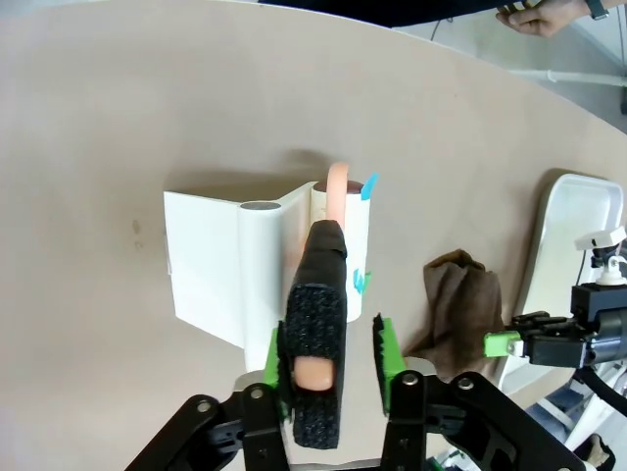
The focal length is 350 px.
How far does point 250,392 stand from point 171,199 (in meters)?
0.18

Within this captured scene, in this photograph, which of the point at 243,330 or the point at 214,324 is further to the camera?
the point at 214,324

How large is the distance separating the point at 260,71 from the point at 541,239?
0.40 metres

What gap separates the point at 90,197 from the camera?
0.22 metres

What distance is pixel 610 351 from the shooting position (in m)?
0.26

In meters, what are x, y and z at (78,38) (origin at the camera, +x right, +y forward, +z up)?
(-0.170, 0.174, 0.152)

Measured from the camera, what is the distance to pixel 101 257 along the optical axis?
236 millimetres

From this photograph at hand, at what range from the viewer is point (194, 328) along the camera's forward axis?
11.30 inches

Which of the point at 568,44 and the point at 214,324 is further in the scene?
the point at 568,44

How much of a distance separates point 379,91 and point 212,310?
0.22m

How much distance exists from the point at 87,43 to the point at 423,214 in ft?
1.08

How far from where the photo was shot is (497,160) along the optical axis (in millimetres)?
356

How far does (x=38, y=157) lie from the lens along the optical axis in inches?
7.56

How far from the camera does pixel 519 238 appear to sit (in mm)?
417

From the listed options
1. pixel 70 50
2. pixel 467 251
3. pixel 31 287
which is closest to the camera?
pixel 70 50

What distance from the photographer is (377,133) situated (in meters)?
0.29

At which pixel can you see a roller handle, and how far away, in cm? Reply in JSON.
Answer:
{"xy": [317, 368], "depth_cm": 11.9}

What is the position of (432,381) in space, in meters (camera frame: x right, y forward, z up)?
(0.038, 0.109, -0.043)
